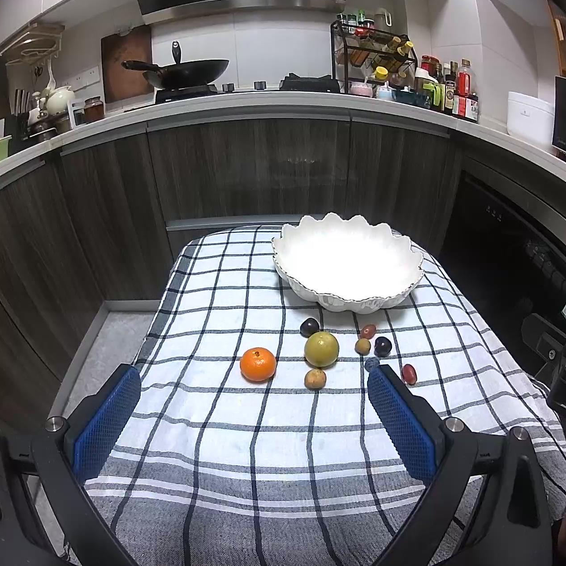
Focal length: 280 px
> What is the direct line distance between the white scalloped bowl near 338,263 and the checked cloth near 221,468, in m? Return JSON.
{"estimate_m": 0.435}
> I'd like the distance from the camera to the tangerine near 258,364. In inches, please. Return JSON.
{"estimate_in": 13.3}
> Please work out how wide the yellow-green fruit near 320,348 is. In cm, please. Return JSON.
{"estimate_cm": 4.6}
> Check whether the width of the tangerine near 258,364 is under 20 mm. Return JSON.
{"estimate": false}
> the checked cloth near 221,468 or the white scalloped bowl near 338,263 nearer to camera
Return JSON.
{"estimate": "checked cloth"}
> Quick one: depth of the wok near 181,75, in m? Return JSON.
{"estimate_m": 0.710}
